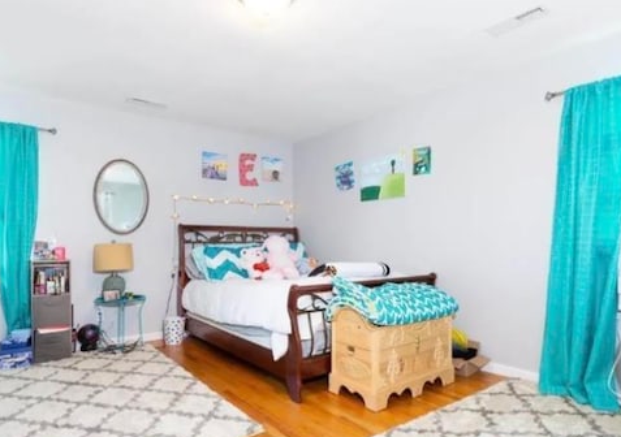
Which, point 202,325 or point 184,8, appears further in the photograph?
point 202,325

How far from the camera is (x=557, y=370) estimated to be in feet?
8.74

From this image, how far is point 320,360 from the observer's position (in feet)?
9.36

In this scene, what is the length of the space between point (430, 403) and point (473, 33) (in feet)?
7.76

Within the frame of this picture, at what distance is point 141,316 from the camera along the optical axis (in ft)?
14.4

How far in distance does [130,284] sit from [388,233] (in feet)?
8.67

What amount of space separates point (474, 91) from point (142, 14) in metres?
2.46

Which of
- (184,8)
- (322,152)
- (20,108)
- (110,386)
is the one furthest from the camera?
(322,152)

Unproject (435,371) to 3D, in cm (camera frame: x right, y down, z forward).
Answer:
(87, 106, 285)

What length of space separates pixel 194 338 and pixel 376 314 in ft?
8.66

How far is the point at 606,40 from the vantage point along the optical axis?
8.75ft

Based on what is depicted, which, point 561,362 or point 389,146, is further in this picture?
point 389,146

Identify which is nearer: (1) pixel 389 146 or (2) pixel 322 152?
(1) pixel 389 146

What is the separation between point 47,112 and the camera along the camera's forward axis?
4013mm

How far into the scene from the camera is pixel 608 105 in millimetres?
2539

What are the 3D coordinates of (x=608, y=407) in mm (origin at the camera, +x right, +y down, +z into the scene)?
(1760, 1118, 2377)

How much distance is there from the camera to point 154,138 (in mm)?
4551

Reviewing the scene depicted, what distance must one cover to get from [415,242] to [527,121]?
1365 millimetres

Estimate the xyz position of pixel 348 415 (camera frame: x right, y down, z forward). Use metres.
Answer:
(0.23, 1.17, 2.46)

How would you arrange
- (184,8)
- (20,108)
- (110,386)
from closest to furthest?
1. (184,8)
2. (110,386)
3. (20,108)

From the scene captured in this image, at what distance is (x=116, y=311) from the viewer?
4281mm

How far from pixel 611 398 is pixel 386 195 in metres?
2.40

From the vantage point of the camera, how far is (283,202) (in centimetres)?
543
